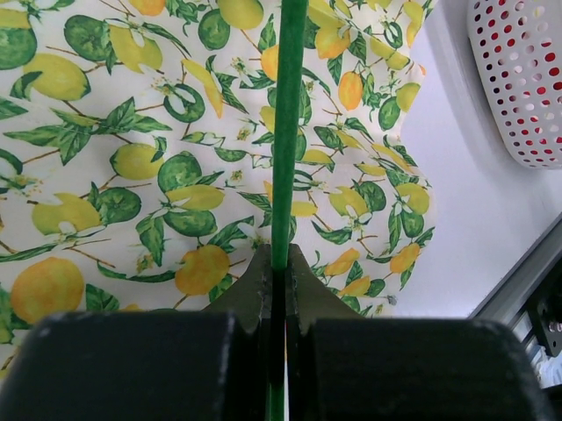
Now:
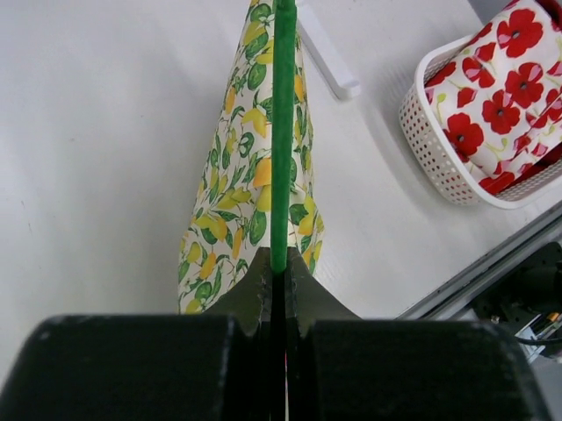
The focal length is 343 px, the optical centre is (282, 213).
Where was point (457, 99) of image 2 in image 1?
out of view
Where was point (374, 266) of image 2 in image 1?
[432, 262]
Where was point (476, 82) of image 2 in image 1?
out of view
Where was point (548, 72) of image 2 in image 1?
out of view
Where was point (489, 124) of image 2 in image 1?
out of view
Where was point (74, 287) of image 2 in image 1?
out of view
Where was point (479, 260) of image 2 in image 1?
[536, 245]
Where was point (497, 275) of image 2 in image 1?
[551, 265]
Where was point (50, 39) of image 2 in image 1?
out of view
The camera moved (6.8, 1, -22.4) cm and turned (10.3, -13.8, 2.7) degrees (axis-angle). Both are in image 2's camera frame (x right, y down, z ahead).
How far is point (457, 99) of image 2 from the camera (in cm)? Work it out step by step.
Match in image 1: out of view, so can't triangulate
Depth ≈ 46.3 cm
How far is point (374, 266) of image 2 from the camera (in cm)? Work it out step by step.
Match in image 1: (432, 262)
Lens distortion: small
With the camera's turn undone = (432, 262) rotated by (-10.3, 13.8, -2.7) degrees = (559, 330)
Disparity in x = 559 − 374 = 185 px
Pixels from centre = 559 − 282 = 277 px
Depth = (focal length × move right − pixels from centre × move ahead) / disparity = (343 × 6.8 − 277 × (-22.4)) / 185 = (2332.4 − (-6204.8)) / 185 = 8537.2 / 185 = 46.1 cm
